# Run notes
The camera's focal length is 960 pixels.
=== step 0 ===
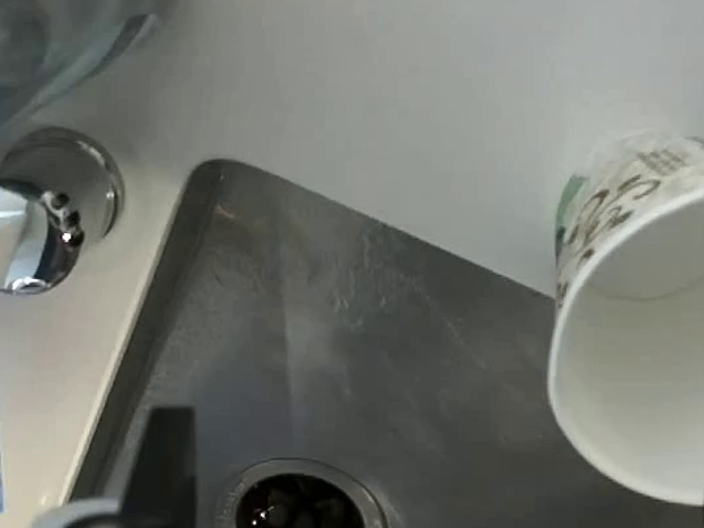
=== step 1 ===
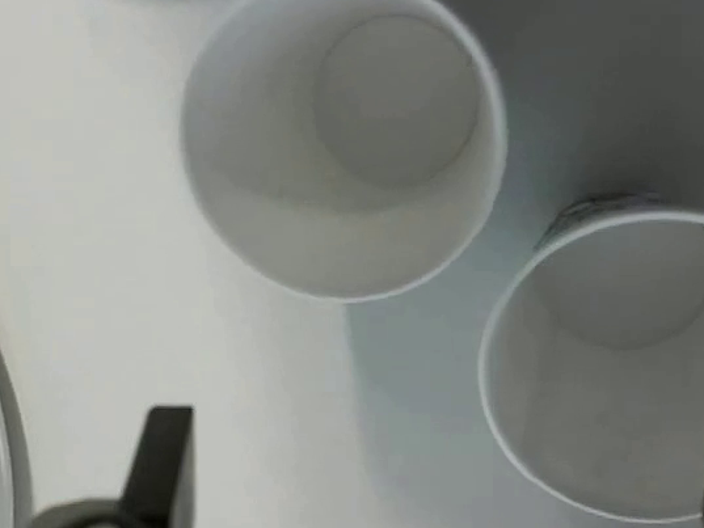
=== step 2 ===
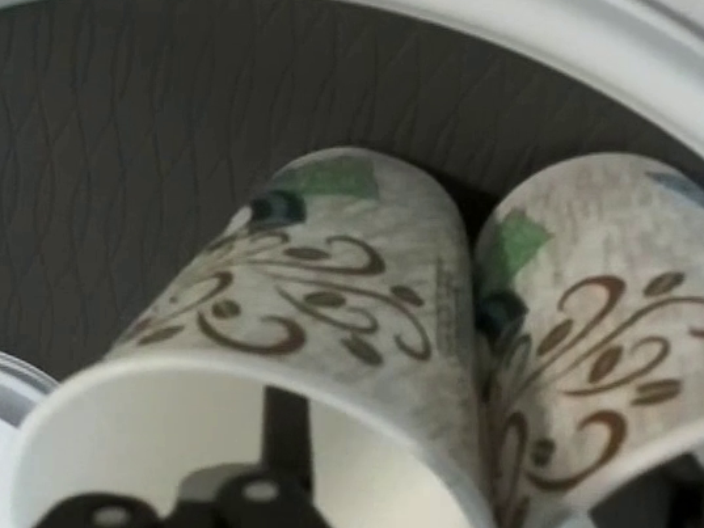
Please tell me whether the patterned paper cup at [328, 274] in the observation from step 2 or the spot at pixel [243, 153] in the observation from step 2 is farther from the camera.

The spot at pixel [243, 153] in the observation from step 2

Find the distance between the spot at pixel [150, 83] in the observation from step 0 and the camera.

34.8 centimeters

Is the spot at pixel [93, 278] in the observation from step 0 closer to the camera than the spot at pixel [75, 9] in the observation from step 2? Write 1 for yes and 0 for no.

0

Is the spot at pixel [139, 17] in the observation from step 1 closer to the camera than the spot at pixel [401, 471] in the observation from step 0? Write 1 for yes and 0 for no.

1

